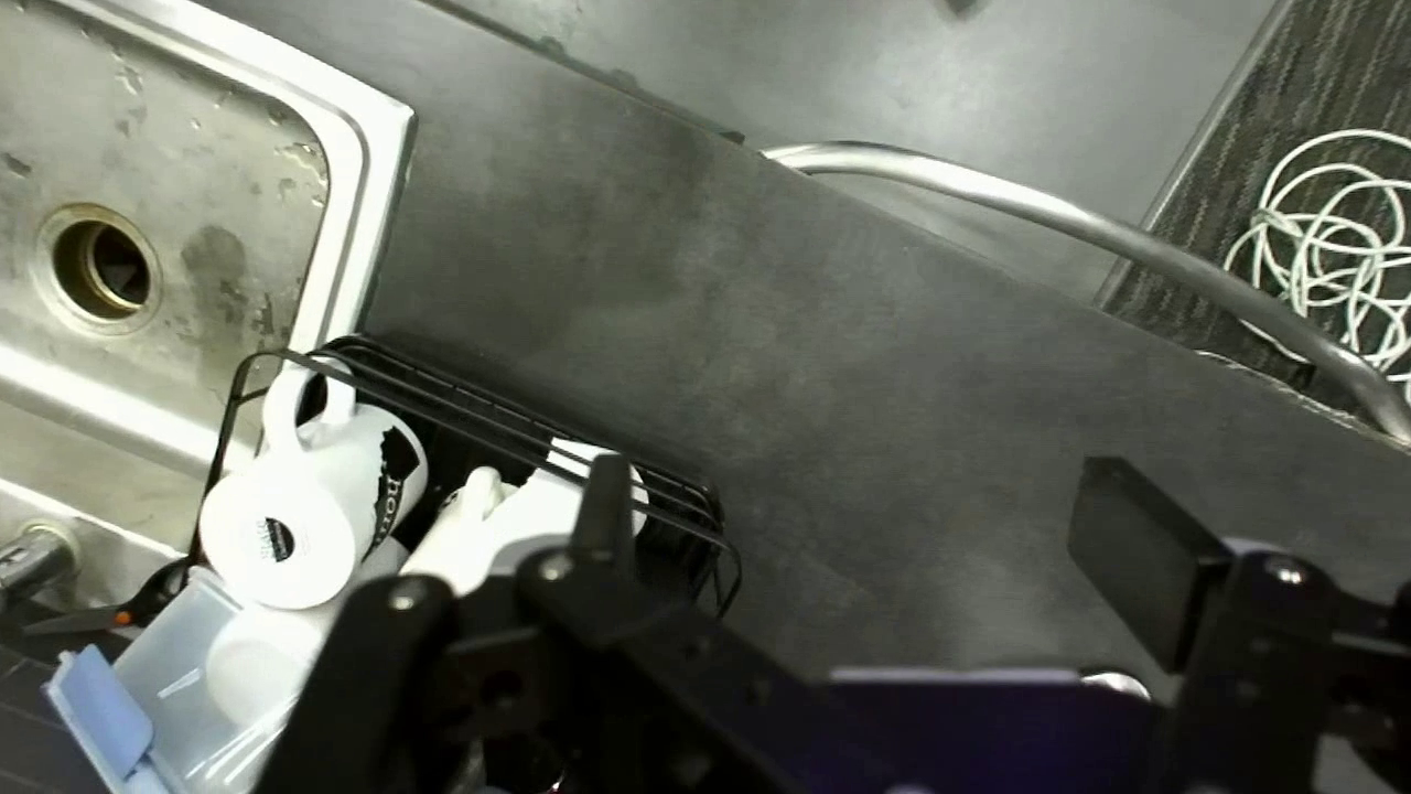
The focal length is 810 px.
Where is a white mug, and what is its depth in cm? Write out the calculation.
Pixel: (301, 514)
Opposite edges: (250, 463), (383, 539)
Span in the image = √((383 - 250)² + (539 - 463)²) = 153 px
Real span ≈ 8.0 cm
Distance from the camera = focal length × real span / span in the image = 810 × 8.0 / 153 = 42.4 cm
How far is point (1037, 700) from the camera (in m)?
0.092
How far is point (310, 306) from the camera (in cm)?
55.6
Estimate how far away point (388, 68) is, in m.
0.511
